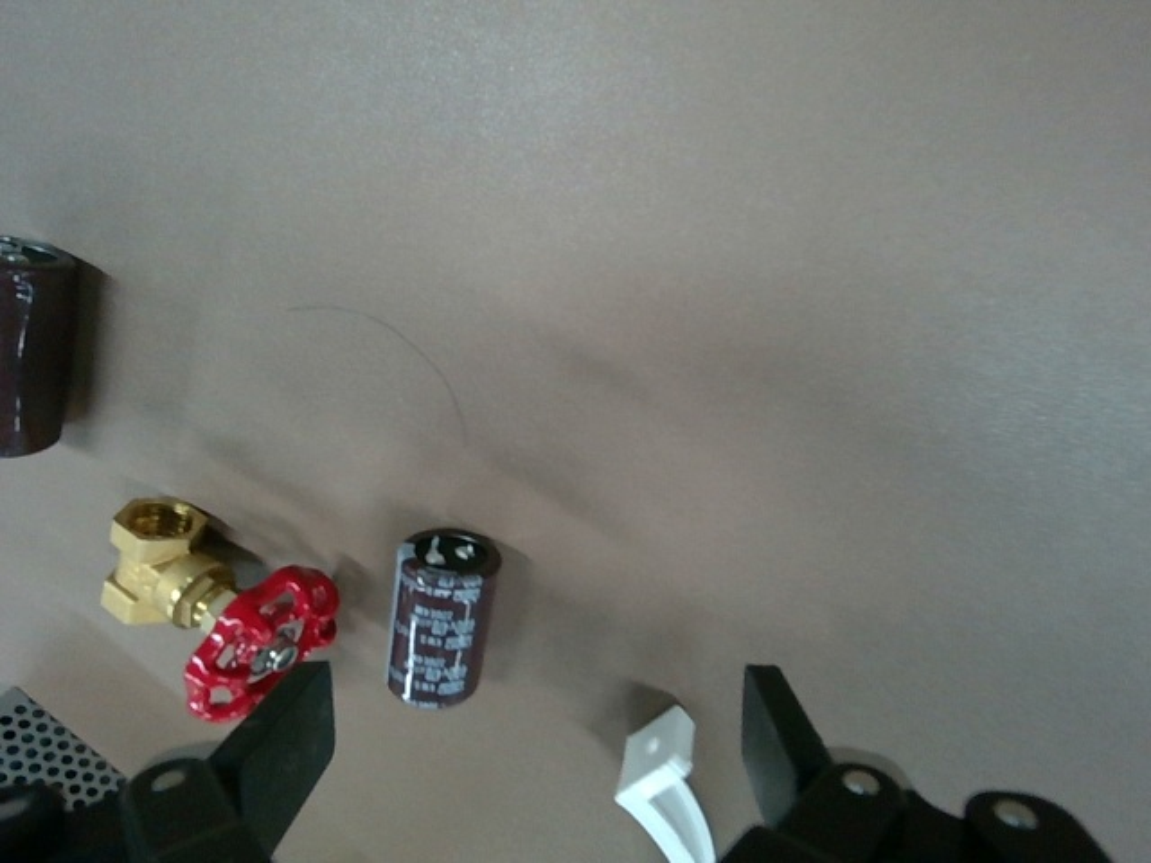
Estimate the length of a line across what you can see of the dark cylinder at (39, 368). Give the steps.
Actual size ≈ 6.4 cm
Edges: (39, 243), (39, 450)
Apparent size = 450 - 243 = 207 px
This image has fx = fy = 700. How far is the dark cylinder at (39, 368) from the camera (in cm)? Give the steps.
Depth = focal length · actual size / apparent size = 700 · 6.4 / 207 = 21.6 cm
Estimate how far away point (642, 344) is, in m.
0.192
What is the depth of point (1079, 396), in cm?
17.7
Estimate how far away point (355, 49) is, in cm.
18.1
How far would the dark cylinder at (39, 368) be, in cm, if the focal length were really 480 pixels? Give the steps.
Depth = focal length · actual size / apparent size = 480 · 6.4 / 207 = 14.8 cm
